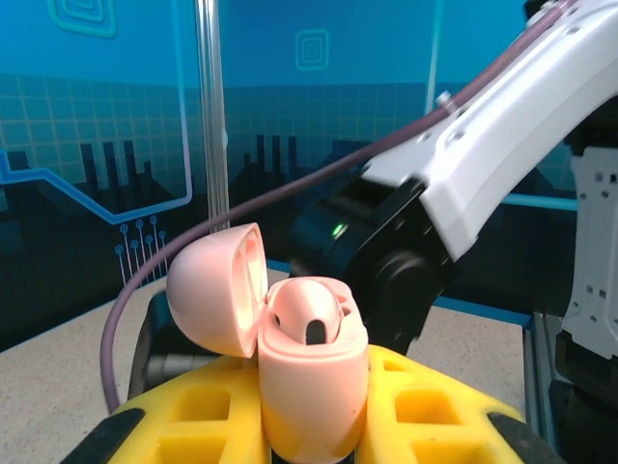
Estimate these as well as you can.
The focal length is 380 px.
Operator: Depth reading at the spot at 255,130, in cm? Roughly is fine. Don't use digits.
Robot: eighty-eight centimetres
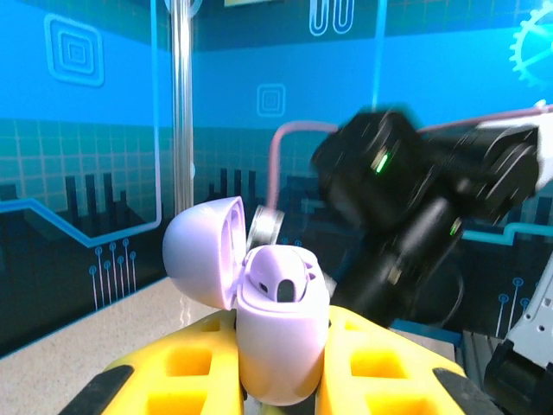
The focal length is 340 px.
Operator: Depth reading at the spot at 85,95, in cm? Roughly is fine. Don't use digits.
Robot: sixty-eight centimetres
